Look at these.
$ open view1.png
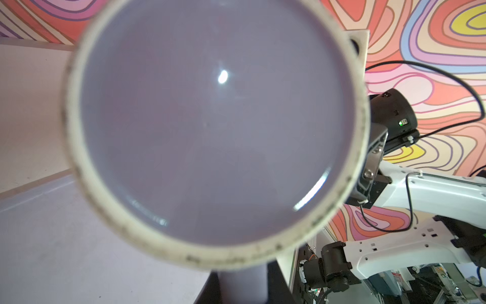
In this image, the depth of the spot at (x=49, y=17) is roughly 323 millimeters.
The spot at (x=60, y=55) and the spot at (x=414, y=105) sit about 894 millimeters from each other.
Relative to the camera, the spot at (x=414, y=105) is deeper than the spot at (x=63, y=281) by 315 millimeters.
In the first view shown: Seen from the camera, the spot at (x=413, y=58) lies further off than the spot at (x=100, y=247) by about 249 millimeters.
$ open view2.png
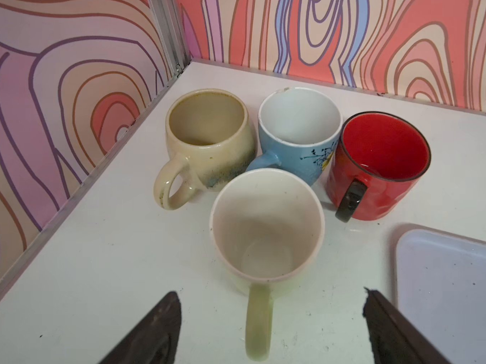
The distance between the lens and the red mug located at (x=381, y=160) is 276 millimeters.
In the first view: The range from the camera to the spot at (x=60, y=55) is 331 millimeters.
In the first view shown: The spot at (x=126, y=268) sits 241 millimeters from the camera.
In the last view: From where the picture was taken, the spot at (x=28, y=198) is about 332 millimeters away.
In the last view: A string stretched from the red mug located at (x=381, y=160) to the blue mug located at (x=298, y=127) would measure 113 millimeters.
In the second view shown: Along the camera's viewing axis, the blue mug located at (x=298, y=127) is 264 millimeters out.
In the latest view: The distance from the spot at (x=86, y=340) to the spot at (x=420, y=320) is 304 millimeters.
